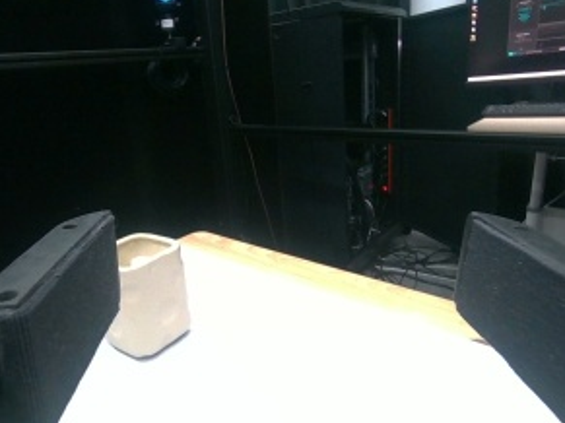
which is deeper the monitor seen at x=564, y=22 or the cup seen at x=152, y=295 the monitor
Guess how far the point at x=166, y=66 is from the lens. roughly 1.50 m
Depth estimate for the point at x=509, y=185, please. roughly 1.73 m
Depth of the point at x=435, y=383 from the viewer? roughly 0.39 m
